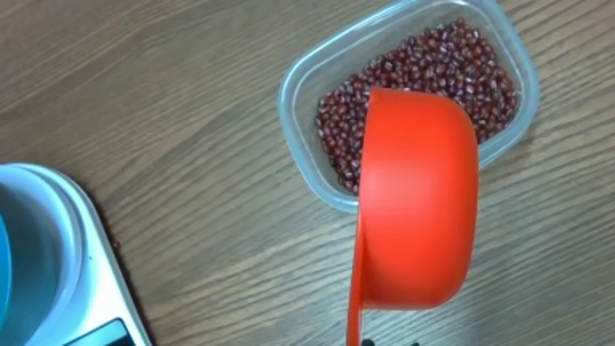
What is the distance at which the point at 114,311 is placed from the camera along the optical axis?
0.414 meters

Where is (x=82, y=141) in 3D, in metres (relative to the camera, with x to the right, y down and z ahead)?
(-0.189, -0.025, 0.473)

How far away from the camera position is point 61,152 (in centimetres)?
47.7

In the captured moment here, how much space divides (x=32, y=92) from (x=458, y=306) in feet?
1.340

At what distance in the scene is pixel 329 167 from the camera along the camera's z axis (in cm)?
36.7

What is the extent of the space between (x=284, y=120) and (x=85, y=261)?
0.669 feet

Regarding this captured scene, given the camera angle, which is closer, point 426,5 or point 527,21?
point 426,5

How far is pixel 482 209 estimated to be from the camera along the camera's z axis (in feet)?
1.222

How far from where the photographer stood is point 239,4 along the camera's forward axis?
0.455m

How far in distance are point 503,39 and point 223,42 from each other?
9.19 inches

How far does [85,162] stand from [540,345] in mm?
395

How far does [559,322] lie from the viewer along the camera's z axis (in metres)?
0.344

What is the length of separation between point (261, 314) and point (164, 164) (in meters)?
0.149

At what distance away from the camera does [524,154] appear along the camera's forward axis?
37.1 cm

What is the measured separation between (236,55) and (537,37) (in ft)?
0.787

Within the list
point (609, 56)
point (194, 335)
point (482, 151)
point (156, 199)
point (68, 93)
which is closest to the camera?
point (482, 151)

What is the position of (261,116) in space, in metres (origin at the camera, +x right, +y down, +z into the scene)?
(-0.035, -0.045, 0.433)

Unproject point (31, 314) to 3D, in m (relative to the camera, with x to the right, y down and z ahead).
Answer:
(-0.188, 0.098, 0.374)

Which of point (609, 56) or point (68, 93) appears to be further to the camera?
point (68, 93)

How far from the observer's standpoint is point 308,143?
1.145ft

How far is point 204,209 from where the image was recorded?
1.419ft

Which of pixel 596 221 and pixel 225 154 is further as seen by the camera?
pixel 225 154

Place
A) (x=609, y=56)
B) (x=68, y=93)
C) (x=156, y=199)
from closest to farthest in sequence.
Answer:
(x=609, y=56) < (x=156, y=199) < (x=68, y=93)
